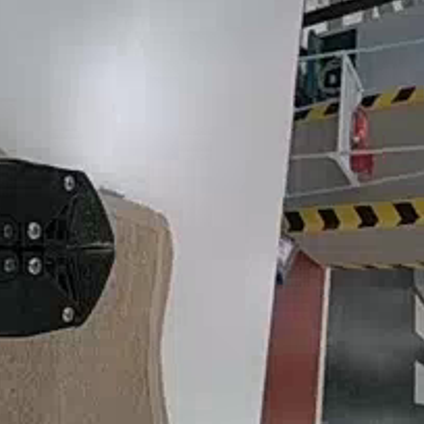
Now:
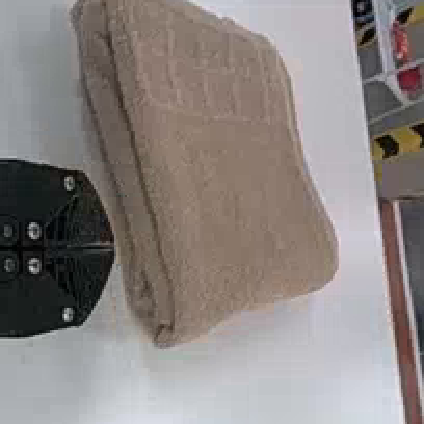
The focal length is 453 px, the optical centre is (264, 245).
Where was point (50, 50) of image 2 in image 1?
out of view
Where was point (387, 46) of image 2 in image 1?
[346, 127]
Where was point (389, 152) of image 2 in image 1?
[329, 225]
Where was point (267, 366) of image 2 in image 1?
out of view
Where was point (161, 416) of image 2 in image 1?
out of view
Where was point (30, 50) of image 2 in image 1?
out of view
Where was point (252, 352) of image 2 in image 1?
out of view
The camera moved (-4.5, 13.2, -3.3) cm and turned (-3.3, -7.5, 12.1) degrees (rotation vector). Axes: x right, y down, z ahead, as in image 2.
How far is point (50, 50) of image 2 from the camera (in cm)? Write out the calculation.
Same point in image 1: out of view, so can't triangulate
Depth by eye ≈ 25.1 cm
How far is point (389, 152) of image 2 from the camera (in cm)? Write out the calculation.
Same point in image 1: (329, 225)
Lens distortion: small
Corrected for the turn = (329, 225) rotated by (3.3, 7.5, -12.1) degrees = (382, 178)
Disparity in y = 178 - 152 = 26 px
Pixels from centre = 178 - 245 = -67 px
Depth = (focal length * move down - pixels from centre * move ahead) / disparity = (453 * 13.2 - (-67) * (-3.3)) / 26 = (5979.6 - 221.1) / 26 = 5758.5 / 26 = 221.5 cm
